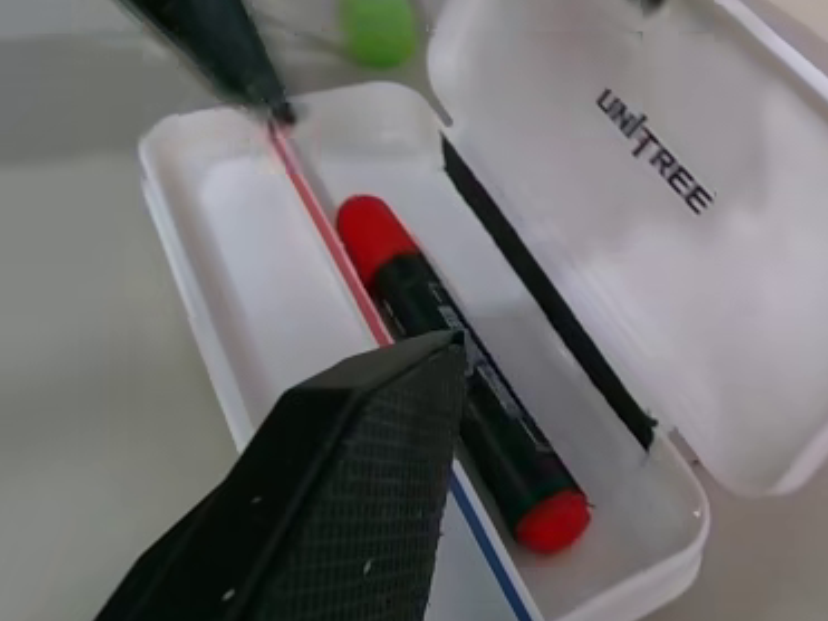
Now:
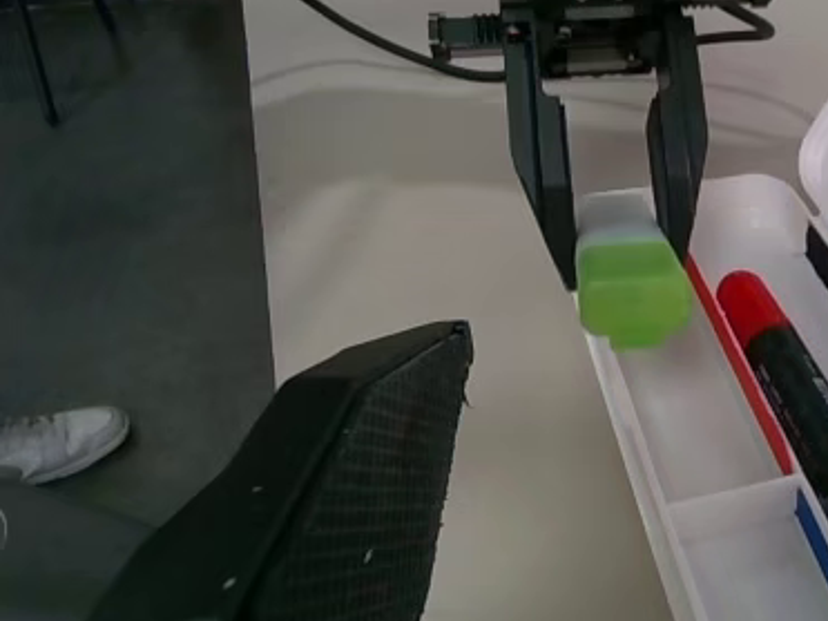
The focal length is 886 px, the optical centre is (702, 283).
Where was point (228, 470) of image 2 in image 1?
on the gripper
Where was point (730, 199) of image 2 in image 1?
[352, 112]
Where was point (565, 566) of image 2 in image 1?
hidden
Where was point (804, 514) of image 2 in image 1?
hidden
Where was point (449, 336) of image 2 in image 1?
on the gripper
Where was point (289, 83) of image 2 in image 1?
out of view
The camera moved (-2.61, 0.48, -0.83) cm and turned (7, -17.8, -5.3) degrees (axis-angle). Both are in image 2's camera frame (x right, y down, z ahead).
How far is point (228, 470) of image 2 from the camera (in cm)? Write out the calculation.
Same point in image 1: it moves with the camera, so can't triangulate
Depth by eye ≈ 6.5 cm
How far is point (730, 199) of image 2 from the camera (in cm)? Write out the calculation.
Same point in image 1: (352, 112)
Lens distortion: small
Without the rotation = (352, 112) rotated by (-7, 17.8, 5.3) degrees = (658, 214)
Parallax in x = 658 - 730 = -72 px
Pixels from centre = 658 - 702 = -44 px
Depth = (focal length * move right - pixels from centre * move ahead) / parallax = (886 * (-2.61) - (-44) * (-0.83)) / (-72) = (-2312.46 - 36.52) / (-72) = -2348.98 / (-72) = 32.6 cm
